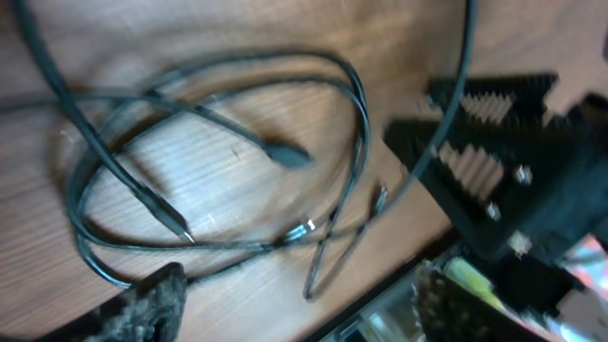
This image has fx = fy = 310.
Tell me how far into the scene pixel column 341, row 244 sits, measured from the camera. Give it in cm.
~31.2cm
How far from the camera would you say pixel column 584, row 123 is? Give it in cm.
~13.1cm
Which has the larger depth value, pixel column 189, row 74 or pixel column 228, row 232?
pixel column 228, row 232
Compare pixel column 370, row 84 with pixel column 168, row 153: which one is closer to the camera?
pixel column 168, row 153
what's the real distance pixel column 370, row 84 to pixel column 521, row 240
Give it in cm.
~12.1cm
